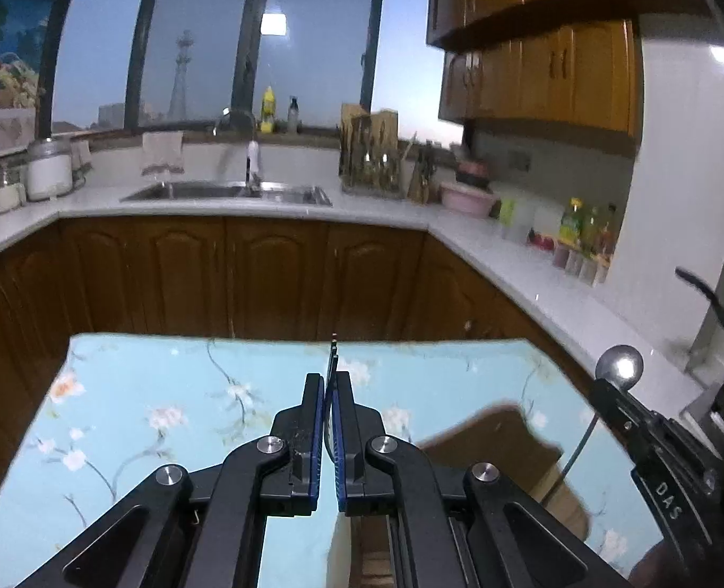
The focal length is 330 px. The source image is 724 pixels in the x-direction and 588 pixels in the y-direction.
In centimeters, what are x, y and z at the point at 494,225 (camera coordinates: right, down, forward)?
(62.0, -31.6, 140.8)

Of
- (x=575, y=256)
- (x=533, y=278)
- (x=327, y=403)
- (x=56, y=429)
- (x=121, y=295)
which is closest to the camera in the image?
(x=327, y=403)

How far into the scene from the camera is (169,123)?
1361 mm

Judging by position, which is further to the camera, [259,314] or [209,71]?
[209,71]

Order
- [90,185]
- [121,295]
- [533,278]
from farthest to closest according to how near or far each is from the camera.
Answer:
[90,185] > [121,295] > [533,278]

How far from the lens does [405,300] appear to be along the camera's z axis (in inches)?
51.71

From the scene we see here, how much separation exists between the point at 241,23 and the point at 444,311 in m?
1.769

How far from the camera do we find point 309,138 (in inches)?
56.74

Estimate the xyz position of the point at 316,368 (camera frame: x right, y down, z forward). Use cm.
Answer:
(-6.0, 10.0, 42.7)

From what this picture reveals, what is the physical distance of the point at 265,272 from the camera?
113.2 cm

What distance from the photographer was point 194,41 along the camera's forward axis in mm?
1206

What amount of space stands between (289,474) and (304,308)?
117.9 centimetres

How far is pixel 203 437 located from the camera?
0.289 meters

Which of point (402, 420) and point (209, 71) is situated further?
point (209, 71)

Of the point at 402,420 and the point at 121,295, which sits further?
the point at 121,295

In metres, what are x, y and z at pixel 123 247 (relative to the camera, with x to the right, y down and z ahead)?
(-0.855, -0.174, 0.952)

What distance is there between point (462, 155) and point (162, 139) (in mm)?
1591

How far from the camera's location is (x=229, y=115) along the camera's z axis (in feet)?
4.406

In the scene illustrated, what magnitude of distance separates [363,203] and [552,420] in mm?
1107

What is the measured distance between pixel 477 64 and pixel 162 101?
162.0cm

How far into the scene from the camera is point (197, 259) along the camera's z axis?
3.434ft

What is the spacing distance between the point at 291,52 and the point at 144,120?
34.87 inches

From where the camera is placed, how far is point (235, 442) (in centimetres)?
29.4
